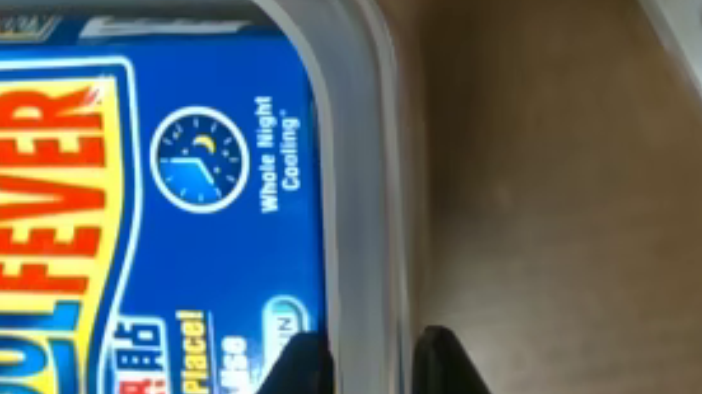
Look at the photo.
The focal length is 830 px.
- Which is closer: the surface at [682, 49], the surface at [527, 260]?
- the surface at [682, 49]
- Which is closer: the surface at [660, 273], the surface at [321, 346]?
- the surface at [321, 346]
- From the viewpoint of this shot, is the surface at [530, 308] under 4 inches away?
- no
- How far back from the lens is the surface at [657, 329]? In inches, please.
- 7.4 inches
